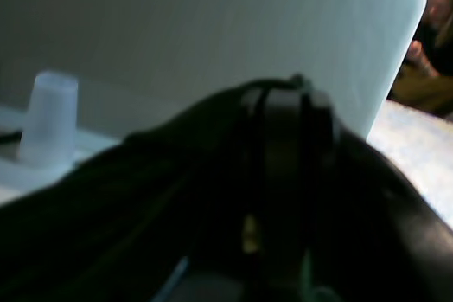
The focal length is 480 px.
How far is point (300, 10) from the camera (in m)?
0.77
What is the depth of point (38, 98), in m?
0.69
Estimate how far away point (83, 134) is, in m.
0.83
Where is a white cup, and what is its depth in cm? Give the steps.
Location: (44, 151)
Edges: (42, 166), (64, 73)
Size in pixels = sqrt((64 - 42)^2 + (166 - 73)^2) = 96 px
True size ≈ 14.4 cm
Distance = focal length * true size / size in pixels = 480 * 14.4 / 96 = 72.0 cm
